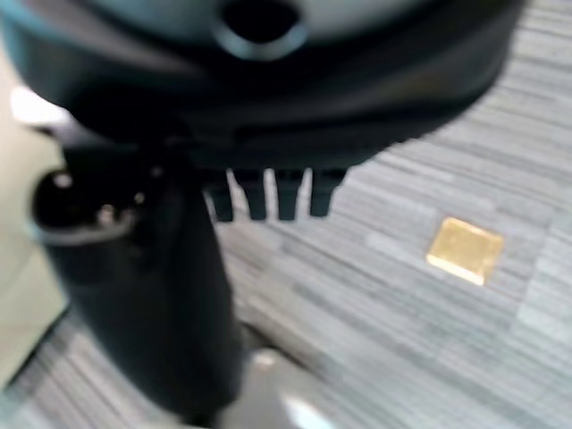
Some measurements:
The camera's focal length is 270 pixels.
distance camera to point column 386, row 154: 71 cm
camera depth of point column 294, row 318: 61 cm
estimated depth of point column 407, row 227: 62 cm
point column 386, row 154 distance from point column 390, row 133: 70 cm
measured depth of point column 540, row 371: 46 cm
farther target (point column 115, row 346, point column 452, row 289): point column 452, row 289
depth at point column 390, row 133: 6 cm
